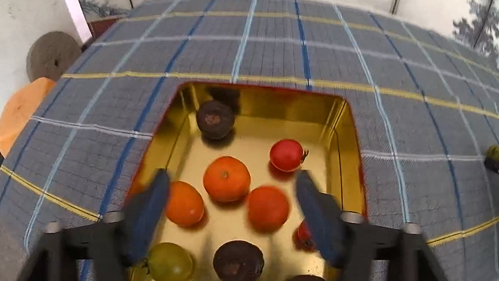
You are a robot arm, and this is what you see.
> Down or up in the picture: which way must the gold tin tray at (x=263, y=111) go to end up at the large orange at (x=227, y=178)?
down
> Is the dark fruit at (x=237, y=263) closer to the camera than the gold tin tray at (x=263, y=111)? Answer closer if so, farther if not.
closer
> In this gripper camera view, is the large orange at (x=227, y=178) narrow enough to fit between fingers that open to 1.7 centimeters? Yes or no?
no
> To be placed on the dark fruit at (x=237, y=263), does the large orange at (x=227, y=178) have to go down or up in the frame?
down
